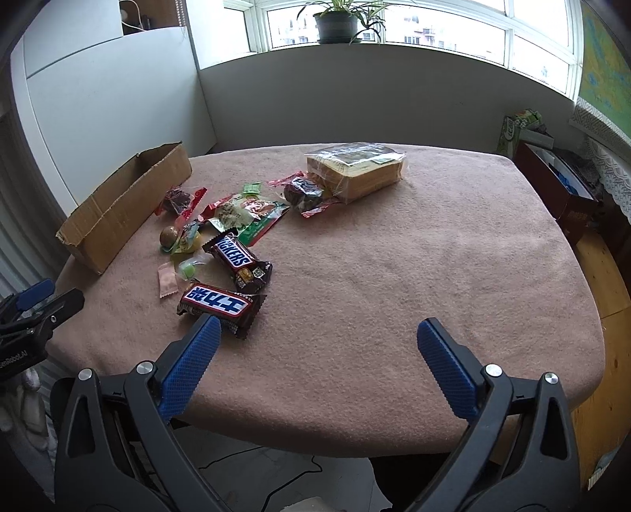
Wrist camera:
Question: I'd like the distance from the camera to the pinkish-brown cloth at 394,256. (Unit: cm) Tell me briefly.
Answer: The pinkish-brown cloth at 394,256 lies at roughly 21.2 centimeters from the camera.

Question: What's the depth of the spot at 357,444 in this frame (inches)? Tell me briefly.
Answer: Along the camera's viewing axis, the spot at 357,444 is 4.6 inches out.

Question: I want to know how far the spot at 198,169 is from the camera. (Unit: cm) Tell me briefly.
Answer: The range from the camera to the spot at 198,169 is 38.5 centimeters.

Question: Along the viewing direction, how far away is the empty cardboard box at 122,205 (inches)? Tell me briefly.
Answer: In this image, the depth of the empty cardboard box at 122,205 is roughly 9.8 inches.

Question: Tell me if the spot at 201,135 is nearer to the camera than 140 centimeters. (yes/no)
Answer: yes

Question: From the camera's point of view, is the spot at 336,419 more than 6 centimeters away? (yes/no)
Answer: yes

